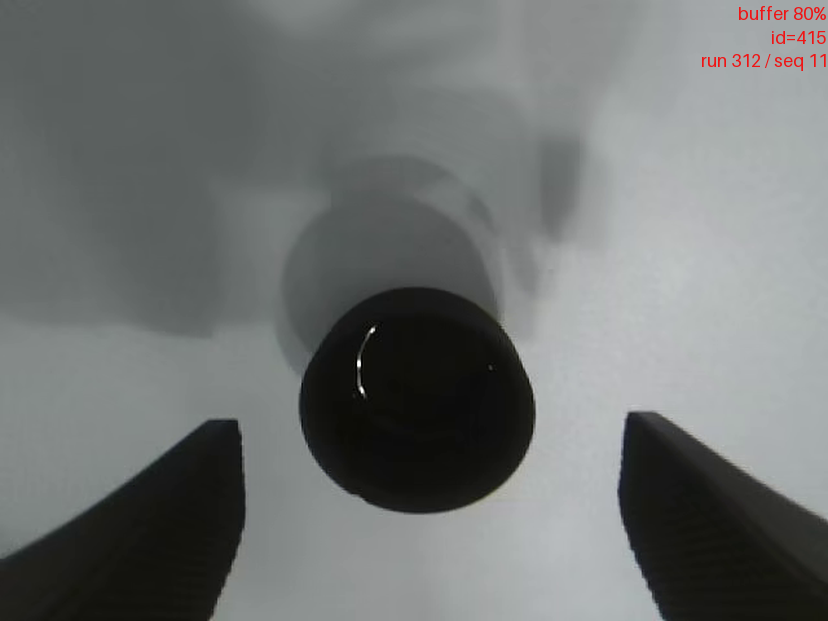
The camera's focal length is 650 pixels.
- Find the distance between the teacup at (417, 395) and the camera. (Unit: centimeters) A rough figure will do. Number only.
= 17
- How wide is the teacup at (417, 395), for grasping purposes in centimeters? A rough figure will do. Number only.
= 6
